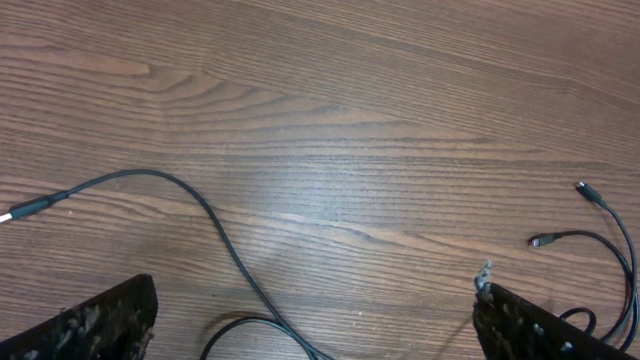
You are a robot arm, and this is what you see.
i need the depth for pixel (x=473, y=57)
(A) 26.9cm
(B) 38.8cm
(B)
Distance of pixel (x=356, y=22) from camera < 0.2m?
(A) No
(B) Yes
(A)
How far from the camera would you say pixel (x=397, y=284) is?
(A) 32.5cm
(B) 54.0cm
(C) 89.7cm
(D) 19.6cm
(A)
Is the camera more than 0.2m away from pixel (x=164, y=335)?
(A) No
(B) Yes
(B)
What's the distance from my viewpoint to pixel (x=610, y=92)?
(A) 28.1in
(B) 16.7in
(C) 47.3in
(B)
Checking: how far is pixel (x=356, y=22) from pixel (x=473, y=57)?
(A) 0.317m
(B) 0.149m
(B)
